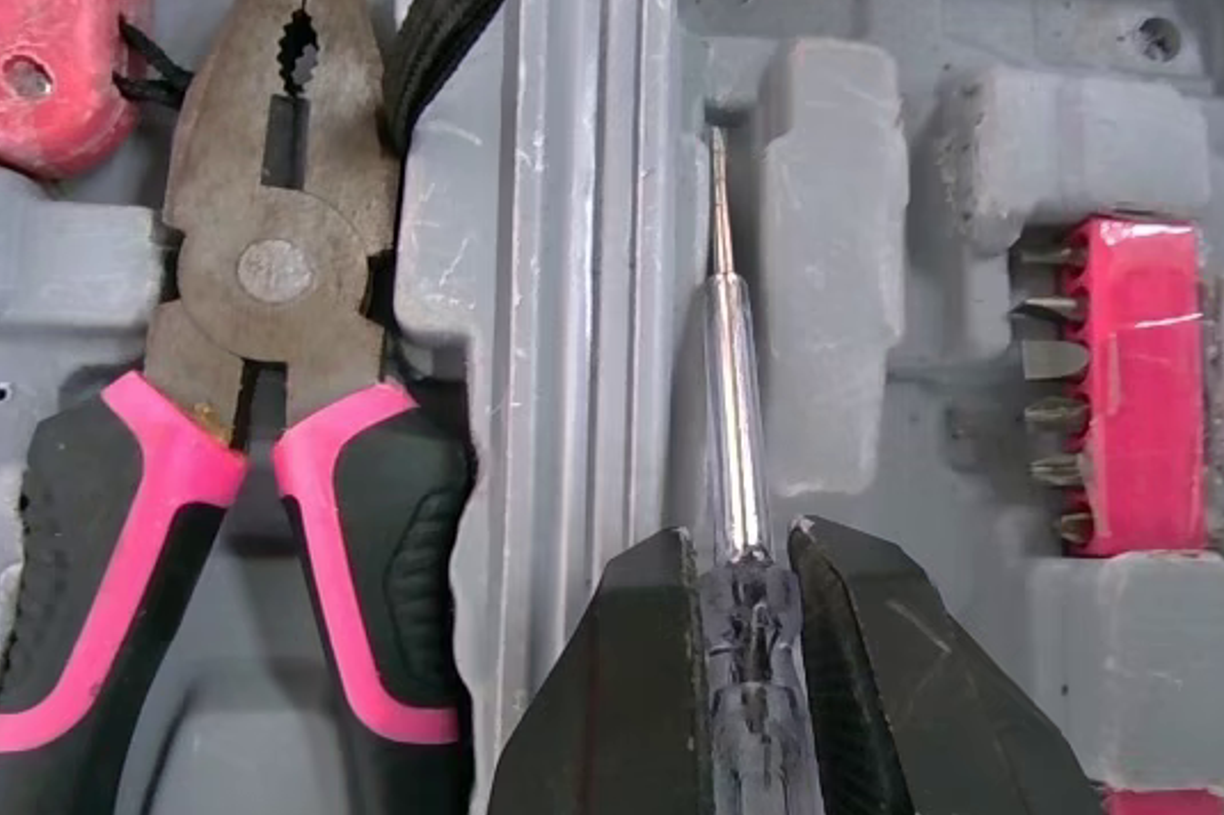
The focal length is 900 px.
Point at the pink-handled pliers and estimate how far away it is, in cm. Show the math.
Position in the image: (284, 182)
Opposite edges: (28, 470), (467, 470)
Size in the image = 467 − 28 = 439 px
True size ≈ 4.9 cm
Distance = focal length × true size / size in the image = 900 × 4.9 / 439 = 10.0 cm
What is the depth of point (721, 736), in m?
0.10
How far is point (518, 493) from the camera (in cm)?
10.7
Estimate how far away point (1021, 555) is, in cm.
12.4
